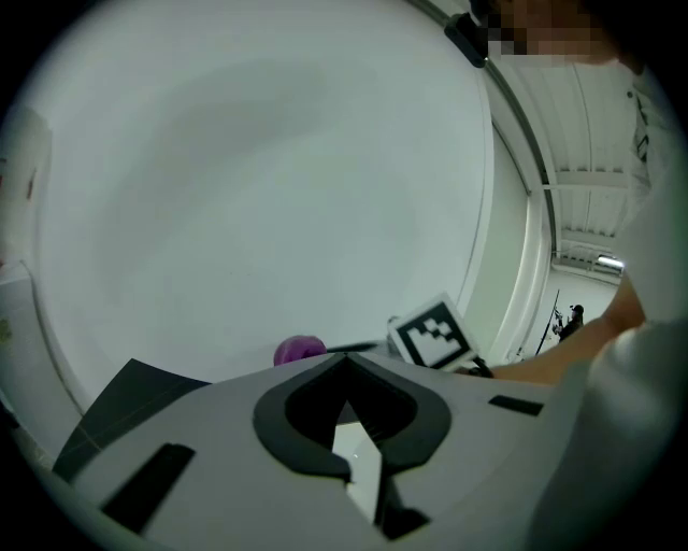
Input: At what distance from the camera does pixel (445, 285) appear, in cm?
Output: About 46.0 centimeters from the camera.
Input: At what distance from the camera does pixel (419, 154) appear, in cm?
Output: About 34.1 centimeters from the camera.
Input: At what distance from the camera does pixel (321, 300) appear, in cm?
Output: About 32.3 centimeters from the camera.
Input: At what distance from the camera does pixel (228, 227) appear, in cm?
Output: About 23.8 centimeters from the camera.
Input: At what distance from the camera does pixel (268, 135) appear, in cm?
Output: About 22.6 centimeters from the camera.
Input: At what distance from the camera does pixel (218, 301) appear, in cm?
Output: About 25.2 centimeters from the camera.
